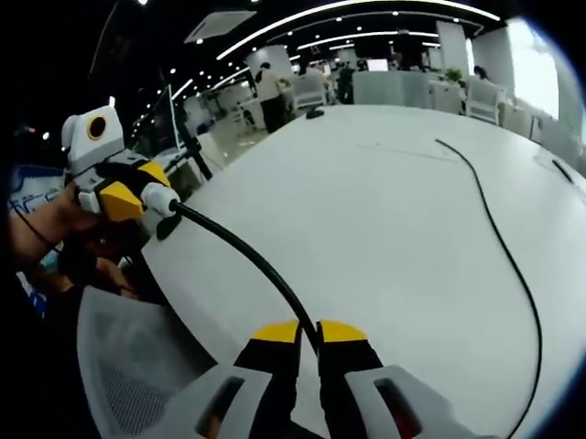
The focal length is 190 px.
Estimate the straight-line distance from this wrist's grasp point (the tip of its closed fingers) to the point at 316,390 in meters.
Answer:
0.112

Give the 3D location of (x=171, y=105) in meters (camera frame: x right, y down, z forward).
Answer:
(-0.396, -0.371, 0.403)

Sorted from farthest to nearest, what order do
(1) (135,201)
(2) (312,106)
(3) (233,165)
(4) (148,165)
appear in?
(2) (312,106) → (3) (233,165) → (4) (148,165) → (1) (135,201)

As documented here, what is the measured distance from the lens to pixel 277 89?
113.56 inches

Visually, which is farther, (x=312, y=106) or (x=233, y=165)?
(x=312, y=106)

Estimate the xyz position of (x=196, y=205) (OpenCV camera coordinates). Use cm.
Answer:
(-31.0, -6.4, 51.1)

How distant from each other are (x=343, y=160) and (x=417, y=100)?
2.569 ft

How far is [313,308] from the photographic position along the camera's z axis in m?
0.222

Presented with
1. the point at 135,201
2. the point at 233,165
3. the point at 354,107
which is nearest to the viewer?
the point at 135,201

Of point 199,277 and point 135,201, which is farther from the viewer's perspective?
point 199,277

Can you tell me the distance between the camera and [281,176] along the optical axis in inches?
18.97

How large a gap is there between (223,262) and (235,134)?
4802mm

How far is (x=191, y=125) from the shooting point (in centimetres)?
415.6

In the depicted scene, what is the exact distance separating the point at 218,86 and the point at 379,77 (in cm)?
562.9

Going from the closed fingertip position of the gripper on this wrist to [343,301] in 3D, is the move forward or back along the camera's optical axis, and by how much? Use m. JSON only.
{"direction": "forward", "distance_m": 0.093}

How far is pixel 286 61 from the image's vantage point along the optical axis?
153.92 inches

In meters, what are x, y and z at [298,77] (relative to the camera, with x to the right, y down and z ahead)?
(-0.038, -2.303, 2.323)

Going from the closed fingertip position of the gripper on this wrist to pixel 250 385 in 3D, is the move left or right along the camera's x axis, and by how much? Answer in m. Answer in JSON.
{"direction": "left", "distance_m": 0.020}

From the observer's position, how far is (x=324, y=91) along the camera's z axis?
7.861 ft

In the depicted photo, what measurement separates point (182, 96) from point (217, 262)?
20.010ft

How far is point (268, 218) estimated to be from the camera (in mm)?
371

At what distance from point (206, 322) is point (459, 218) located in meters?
0.435

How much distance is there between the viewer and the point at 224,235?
11.1cm

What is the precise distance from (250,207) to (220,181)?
0.248 metres

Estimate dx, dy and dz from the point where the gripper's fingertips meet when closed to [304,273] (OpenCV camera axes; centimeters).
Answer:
(0.0, 0.2, 13.8)

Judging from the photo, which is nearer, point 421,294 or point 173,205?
point 173,205

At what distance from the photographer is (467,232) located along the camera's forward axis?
0.727ft
